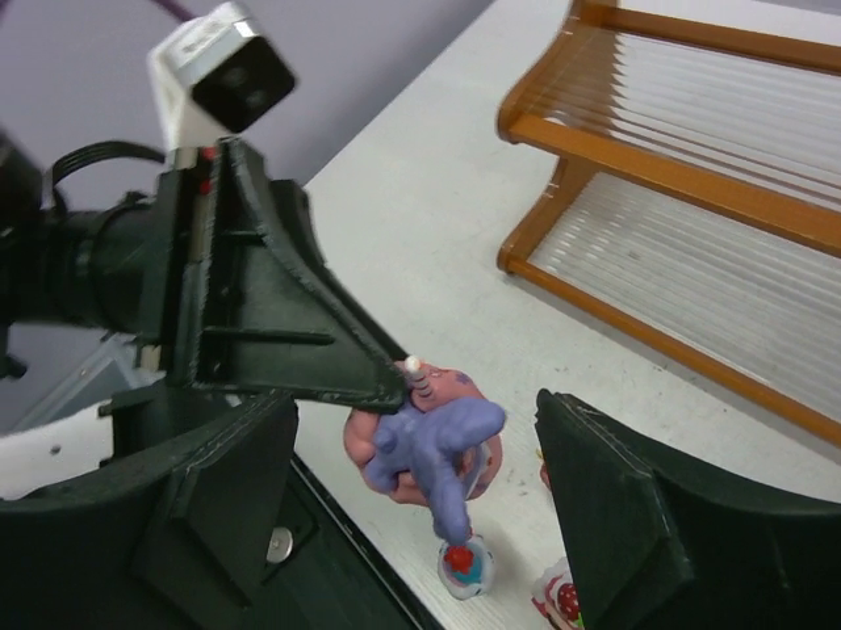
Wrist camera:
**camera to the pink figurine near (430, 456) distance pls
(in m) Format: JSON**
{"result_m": 0.167}

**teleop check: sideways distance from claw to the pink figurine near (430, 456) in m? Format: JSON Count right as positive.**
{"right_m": 0.007}

